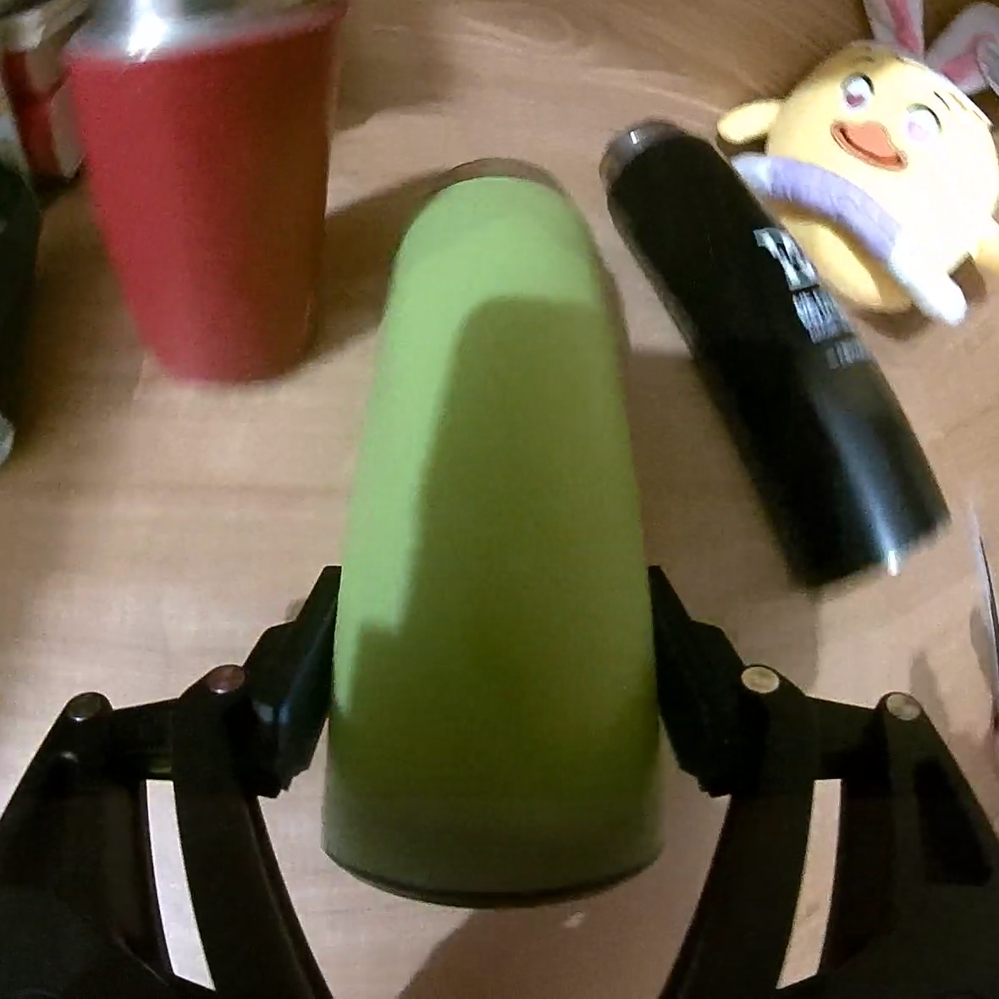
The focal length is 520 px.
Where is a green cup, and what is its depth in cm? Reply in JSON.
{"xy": [492, 714], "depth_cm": 7.3}
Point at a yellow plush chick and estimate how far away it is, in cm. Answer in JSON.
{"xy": [877, 168], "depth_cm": 18.9}
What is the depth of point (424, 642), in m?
0.08
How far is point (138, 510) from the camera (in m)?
0.12
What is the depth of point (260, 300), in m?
0.12
